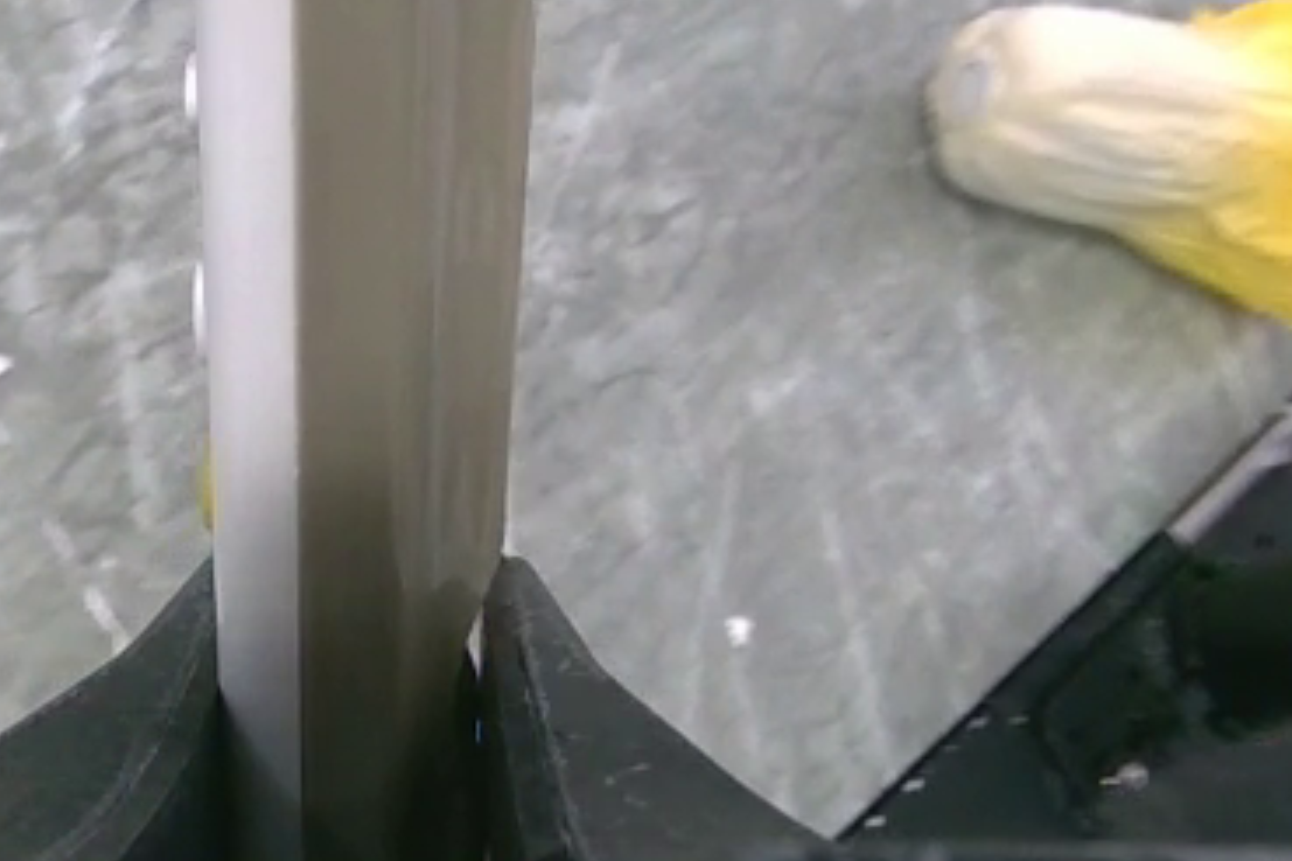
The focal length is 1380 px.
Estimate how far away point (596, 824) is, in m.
0.078
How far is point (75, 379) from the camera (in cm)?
37.9
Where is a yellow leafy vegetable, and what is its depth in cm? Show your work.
Location: (1283, 145)
Edge pixels: (1160, 260), (1267, 1)
Size in the image = √((1267 - 1160)² + (260 - 1)²) = 280 px
Actual size ≈ 10.7 cm
Depth = focal length · actual size / size in the image = 1380 · 10.7 / 280 = 52.7 cm
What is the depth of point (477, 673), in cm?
12.1
